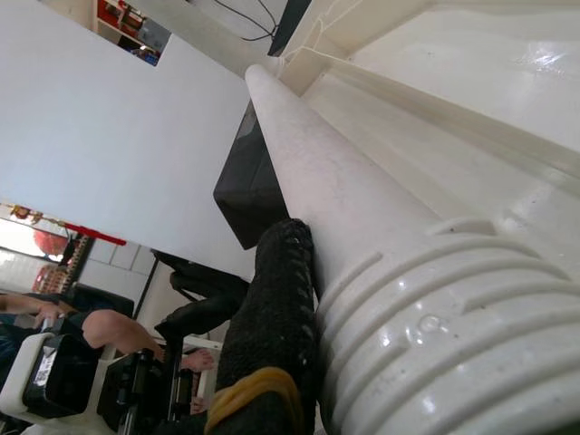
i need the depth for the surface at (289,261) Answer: About 0.08 m
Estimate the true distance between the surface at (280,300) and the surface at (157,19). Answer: About 0.40 m
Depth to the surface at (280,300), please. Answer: About 0.07 m
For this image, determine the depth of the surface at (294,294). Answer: About 0.07 m
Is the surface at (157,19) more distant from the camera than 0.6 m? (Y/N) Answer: N
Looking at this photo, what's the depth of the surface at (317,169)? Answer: About 0.11 m
